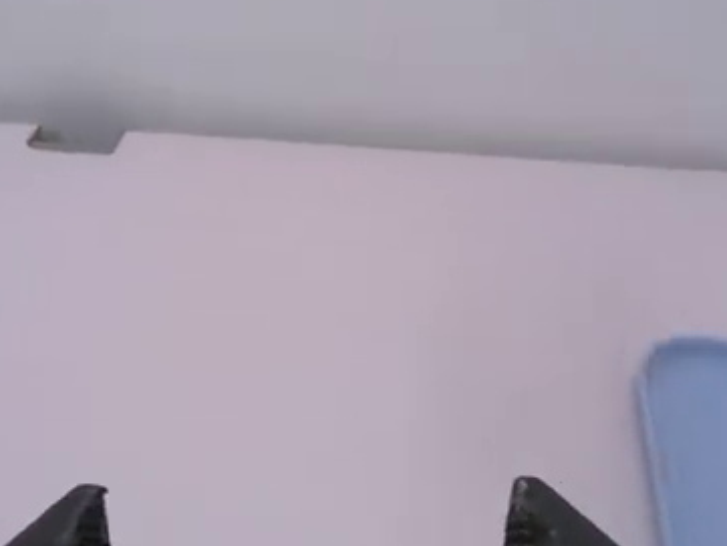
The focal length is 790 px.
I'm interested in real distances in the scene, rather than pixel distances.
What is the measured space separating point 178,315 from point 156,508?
0.379ft

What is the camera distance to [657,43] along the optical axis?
1.671ft

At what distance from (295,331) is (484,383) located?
10.1cm

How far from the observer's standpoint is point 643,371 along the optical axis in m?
0.40

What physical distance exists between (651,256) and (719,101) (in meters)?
0.14

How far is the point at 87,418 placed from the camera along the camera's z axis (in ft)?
1.23

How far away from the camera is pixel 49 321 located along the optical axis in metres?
0.42

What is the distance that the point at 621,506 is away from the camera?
1.173ft

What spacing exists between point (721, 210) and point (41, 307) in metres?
0.42

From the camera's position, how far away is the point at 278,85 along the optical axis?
1.816 feet

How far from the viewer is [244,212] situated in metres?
0.49

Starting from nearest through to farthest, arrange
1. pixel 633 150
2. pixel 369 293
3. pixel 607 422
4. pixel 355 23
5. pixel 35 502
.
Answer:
pixel 35 502
pixel 607 422
pixel 369 293
pixel 355 23
pixel 633 150

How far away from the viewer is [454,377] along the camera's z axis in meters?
0.41

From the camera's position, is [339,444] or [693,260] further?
[693,260]

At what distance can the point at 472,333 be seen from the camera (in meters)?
0.43

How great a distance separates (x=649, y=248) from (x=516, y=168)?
10.3 cm

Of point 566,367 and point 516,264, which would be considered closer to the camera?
point 566,367

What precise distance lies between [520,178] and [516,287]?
0.10 metres

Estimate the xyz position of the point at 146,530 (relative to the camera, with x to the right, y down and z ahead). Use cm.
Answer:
(-9.3, 11.0, 33.6)

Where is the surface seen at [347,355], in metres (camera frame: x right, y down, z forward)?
(-0.009, 0.042, 0.413)

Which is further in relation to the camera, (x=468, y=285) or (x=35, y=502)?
(x=468, y=285)

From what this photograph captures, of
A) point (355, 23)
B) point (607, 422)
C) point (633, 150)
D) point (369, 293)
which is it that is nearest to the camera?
point (607, 422)

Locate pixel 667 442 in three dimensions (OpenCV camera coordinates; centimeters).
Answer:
(14.0, 7.8, 37.8)
